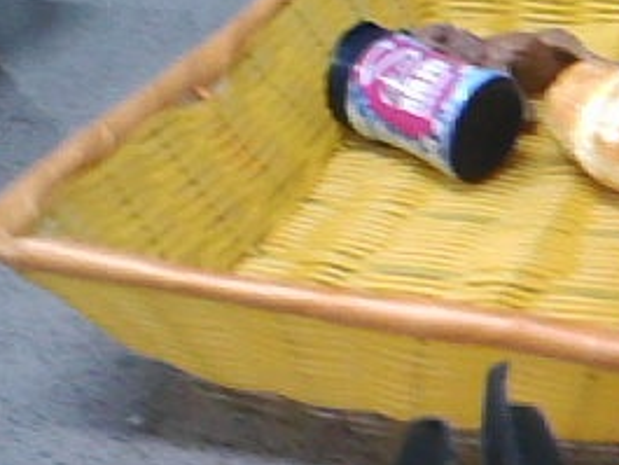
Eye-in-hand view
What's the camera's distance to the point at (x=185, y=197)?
It's roughly 419 mm from the lens.
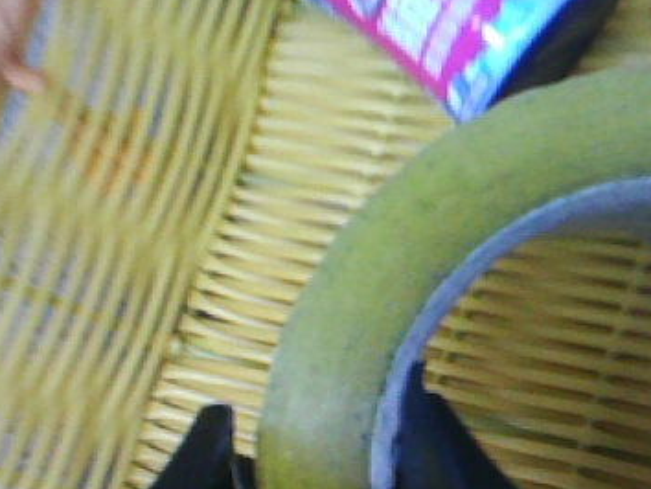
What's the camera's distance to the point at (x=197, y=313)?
It's roughly 224 mm from the lens.
